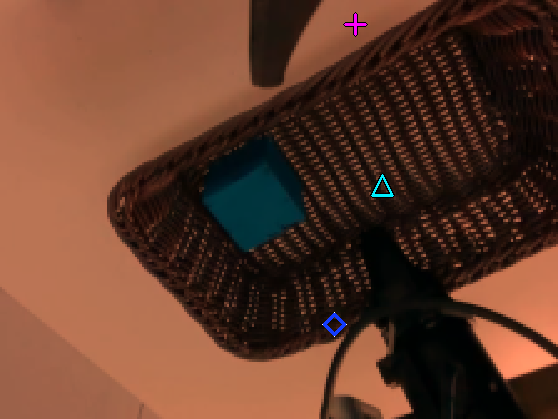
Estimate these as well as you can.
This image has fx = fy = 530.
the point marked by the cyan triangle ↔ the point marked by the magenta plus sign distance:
15.5 centimetres.
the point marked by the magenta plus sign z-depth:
46.3 centimetres.
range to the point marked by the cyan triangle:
52.3 centimetres.
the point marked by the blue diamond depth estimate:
49.3 centimetres.
